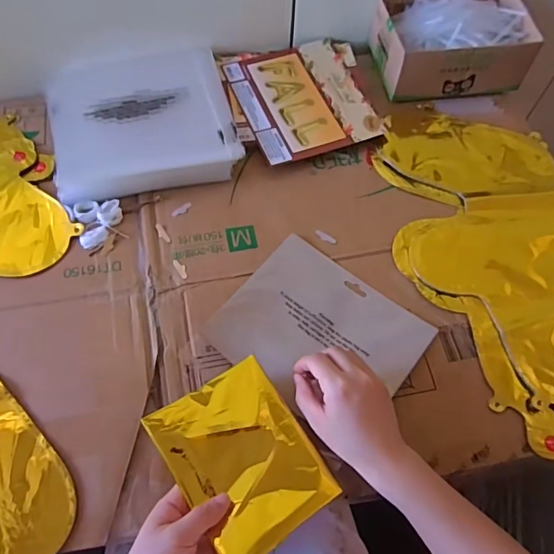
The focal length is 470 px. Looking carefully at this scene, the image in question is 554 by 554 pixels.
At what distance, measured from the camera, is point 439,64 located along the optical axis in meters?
0.632

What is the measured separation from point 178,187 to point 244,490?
0.363 m

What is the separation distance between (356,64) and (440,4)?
123 millimetres

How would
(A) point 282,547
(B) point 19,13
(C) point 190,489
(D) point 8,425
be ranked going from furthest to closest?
(B) point 19,13 > (A) point 282,547 > (D) point 8,425 > (C) point 190,489

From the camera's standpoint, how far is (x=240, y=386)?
421 millimetres

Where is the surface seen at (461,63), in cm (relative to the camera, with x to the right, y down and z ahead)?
(23.3, -26.6, 63.4)

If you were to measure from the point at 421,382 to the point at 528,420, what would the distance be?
0.109 meters

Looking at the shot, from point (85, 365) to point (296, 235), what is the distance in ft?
0.888

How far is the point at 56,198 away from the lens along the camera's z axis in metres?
0.555

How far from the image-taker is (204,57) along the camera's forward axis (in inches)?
26.27

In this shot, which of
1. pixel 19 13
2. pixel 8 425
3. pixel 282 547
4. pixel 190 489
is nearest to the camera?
pixel 190 489

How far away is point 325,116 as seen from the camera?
0.632 m

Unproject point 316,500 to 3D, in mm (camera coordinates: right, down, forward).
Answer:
(33, 190, 382)

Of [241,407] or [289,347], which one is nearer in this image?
[241,407]

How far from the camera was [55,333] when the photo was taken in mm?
486

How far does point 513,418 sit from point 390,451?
0.533ft

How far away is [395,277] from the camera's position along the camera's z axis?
1.741 ft

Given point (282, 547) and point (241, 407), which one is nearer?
point (241, 407)

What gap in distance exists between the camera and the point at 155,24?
637 millimetres

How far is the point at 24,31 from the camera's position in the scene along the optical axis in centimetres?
59.9

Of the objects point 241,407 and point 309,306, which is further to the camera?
point 309,306

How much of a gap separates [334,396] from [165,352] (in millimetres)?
191

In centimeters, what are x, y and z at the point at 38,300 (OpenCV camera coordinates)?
(-26.1, 2.8, 50.3)
